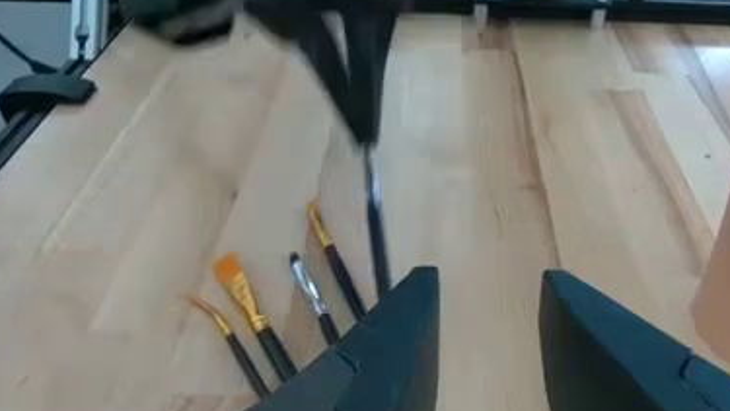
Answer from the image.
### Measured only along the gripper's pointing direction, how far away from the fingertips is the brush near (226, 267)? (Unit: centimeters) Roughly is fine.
20

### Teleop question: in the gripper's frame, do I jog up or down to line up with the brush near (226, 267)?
down

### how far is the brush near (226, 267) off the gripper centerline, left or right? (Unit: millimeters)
left 121

